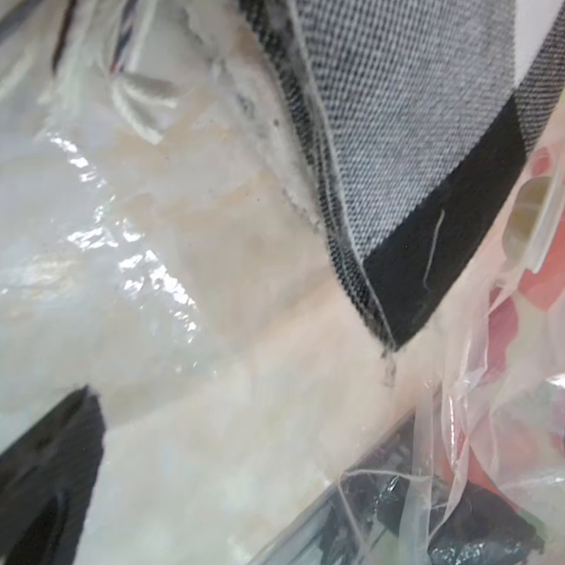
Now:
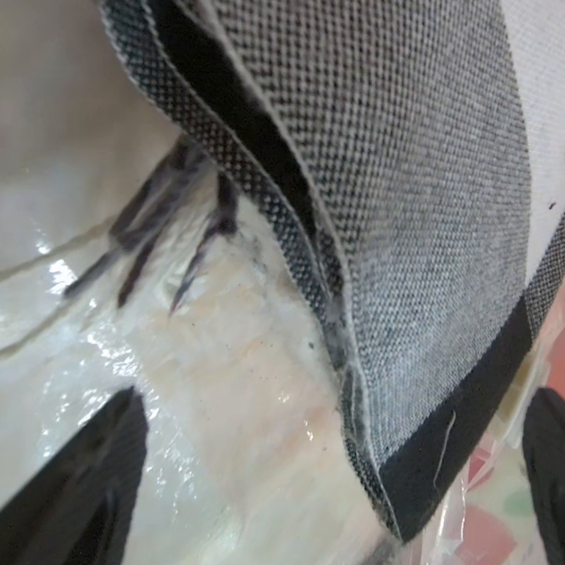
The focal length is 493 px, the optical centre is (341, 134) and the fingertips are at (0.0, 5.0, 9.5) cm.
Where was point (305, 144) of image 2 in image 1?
out of view
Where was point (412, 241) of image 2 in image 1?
out of view
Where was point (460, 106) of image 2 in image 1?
out of view
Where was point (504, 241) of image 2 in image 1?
[485, 1]
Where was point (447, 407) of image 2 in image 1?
[434, 203]
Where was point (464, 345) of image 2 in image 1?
[448, 130]
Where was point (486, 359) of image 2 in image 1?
[475, 157]
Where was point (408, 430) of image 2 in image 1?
[391, 220]
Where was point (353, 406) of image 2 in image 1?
[324, 174]
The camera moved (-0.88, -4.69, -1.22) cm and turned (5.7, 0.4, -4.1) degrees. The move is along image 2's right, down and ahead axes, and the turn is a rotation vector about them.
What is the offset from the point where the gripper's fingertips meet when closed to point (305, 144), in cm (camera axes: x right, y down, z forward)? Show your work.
Match in image 1: out of view, so can't triangulate
Estimated depth: about 8.7 cm
Right of the camera = (x - centre x) * depth / focal length = (305 - 341) * 8.7 / 493 = -0.6 cm
Down from the camera = (y - centre y) * depth / focal length = (144 - 134) * 8.7 / 493 = 0.2 cm
Offset = (right, down, depth) - fingertips = (-0.6, 0.2, 8.7) - (0.0, 5.0, 9.5) = (-0.6, -4.8, -0.8) cm
Would the fingertips close on that exact spot? no
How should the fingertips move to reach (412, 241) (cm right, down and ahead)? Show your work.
Match in image 1: out of view, so can't triangulate
Estimated depth: about 11.0 cm
Right of the camera: about 1.6 cm
Down from the camera: about 2.2 cm
Offset = (right, down, depth) - fingertips = (1.6, 2.2, 11.0) - (0.0, 5.0, 9.5) = (1.6, -2.8, 1.5) cm
Would the fingertips close on that exact spot? no
